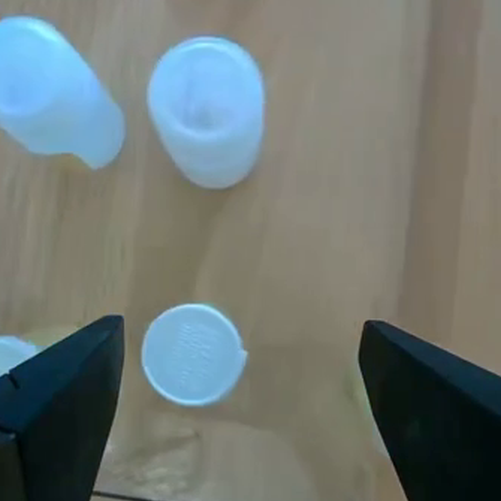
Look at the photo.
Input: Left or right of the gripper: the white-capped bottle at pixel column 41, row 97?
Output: left
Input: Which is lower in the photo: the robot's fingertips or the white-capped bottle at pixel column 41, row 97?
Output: the robot's fingertips
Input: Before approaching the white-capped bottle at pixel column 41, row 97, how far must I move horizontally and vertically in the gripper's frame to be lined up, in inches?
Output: 2 left, 2 up
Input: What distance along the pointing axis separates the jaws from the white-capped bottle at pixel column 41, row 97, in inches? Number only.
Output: 2
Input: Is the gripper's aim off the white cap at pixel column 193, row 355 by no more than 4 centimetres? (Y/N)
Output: Y
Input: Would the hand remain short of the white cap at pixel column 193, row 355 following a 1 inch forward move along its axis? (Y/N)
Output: N
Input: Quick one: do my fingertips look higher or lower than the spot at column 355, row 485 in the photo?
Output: higher
